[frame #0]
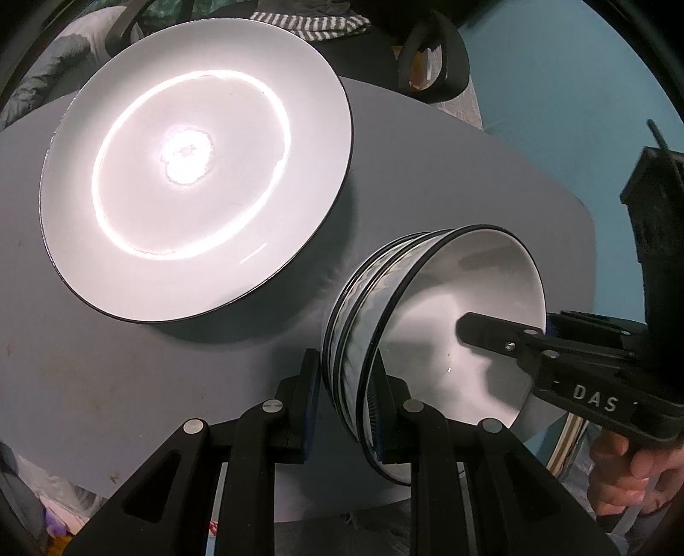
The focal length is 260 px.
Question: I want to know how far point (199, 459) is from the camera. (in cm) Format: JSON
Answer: {"value_cm": 5.1}

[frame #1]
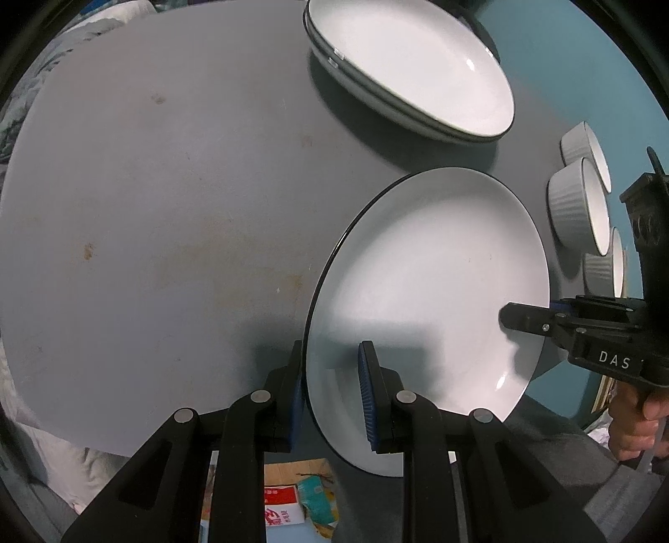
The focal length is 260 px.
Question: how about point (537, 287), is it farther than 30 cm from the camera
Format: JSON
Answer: {"value": false}

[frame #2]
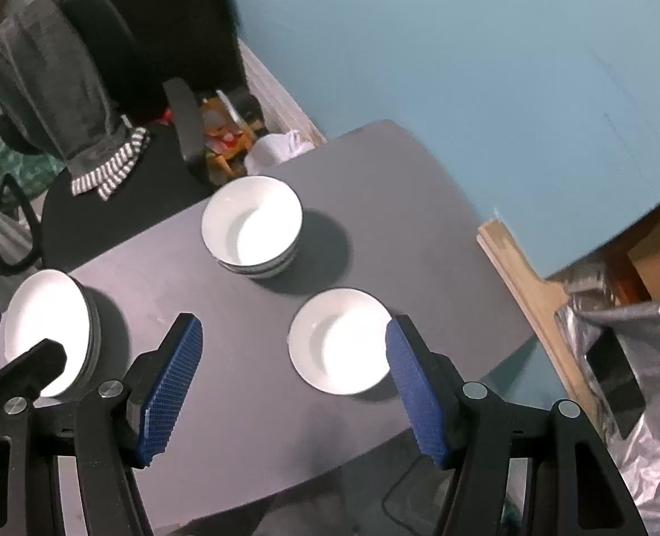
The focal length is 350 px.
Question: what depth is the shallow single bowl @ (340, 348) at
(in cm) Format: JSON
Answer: {"value_cm": 37.7}

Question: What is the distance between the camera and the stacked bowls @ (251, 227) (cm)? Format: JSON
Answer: {"value_cm": 40.9}

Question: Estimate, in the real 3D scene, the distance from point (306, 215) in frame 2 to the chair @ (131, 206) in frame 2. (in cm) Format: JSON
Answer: {"value_cm": 47.7}

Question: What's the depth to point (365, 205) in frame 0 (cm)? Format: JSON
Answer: {"value_cm": 16.4}

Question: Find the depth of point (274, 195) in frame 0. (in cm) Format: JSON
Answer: {"value_cm": 13.3}

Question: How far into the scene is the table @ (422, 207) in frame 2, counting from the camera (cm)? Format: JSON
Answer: {"value_cm": 43.7}

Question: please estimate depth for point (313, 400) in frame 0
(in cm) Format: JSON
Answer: {"value_cm": 8.6}

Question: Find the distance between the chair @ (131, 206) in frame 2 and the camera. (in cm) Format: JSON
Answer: {"value_cm": 67.0}

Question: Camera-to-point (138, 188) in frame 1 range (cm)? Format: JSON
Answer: {"value_cm": 9.6}

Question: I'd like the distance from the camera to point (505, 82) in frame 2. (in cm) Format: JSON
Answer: {"value_cm": 26.8}

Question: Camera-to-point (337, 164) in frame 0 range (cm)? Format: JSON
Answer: {"value_cm": 10.7}

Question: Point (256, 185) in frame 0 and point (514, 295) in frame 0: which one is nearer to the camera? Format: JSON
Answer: {"value": "point (514, 295) in frame 0"}

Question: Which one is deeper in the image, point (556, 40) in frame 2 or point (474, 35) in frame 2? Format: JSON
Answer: {"value": "point (474, 35) in frame 2"}

